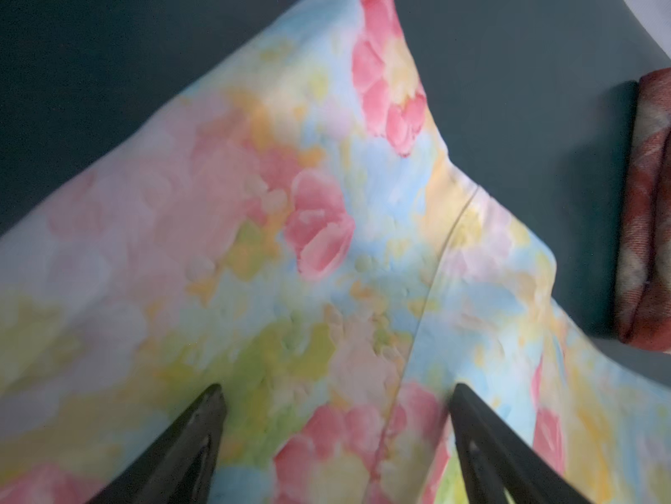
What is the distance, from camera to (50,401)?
0.08 m

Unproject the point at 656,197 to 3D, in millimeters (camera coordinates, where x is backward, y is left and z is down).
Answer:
(-219, -254, -40)

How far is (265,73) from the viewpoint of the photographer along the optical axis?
94 mm

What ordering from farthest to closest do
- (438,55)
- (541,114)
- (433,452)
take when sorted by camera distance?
(541,114) → (438,55) → (433,452)

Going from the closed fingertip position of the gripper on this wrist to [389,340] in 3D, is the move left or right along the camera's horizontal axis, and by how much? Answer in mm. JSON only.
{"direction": "right", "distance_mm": 21}

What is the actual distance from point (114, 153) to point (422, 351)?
0.12 m

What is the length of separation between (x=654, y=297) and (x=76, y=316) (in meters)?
0.34

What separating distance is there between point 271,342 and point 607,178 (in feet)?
0.94

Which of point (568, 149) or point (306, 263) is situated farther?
point (568, 149)

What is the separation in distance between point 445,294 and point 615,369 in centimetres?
18.0

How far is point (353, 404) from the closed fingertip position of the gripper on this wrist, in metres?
0.008

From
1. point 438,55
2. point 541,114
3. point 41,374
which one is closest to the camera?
point 41,374

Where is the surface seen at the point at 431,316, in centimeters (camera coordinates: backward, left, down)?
(-11.9, -4.0, 2.5)

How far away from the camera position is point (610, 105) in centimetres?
22.8

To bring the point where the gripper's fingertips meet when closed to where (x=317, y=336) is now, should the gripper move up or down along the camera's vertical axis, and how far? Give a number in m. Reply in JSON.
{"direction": "up", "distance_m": 0.020}

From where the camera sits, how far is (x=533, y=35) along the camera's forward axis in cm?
18.0

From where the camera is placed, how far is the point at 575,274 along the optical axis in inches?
7.92

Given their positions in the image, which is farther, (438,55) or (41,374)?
(438,55)

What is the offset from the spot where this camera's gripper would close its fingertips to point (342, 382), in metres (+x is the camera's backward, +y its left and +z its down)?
(-0.006, -0.002, -0.005)

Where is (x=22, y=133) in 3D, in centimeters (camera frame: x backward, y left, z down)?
(-7.7, 8.6, -3.1)

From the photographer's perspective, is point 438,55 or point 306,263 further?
point 438,55

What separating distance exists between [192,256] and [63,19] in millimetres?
75

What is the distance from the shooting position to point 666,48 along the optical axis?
290mm

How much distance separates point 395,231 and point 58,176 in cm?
11.1

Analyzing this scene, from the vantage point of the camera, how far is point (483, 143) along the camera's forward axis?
6.14 inches

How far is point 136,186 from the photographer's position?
0.09 m

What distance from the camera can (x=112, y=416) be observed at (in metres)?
0.08
